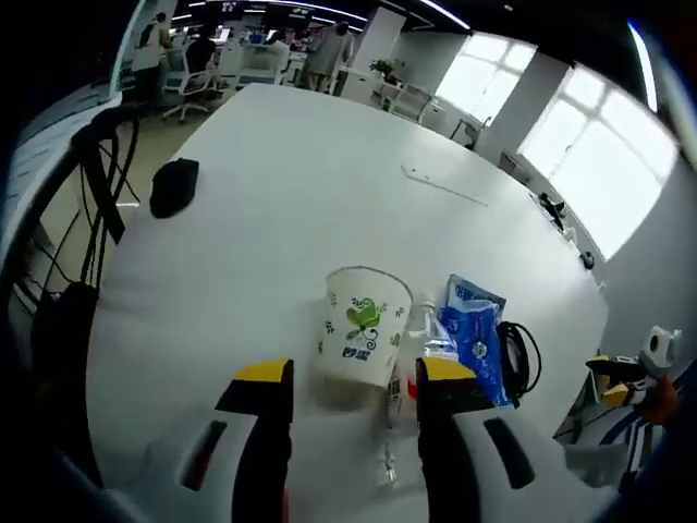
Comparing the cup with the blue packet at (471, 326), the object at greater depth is the blue packet.
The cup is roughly 57mm across.
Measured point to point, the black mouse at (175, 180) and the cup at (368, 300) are 251mm apart.
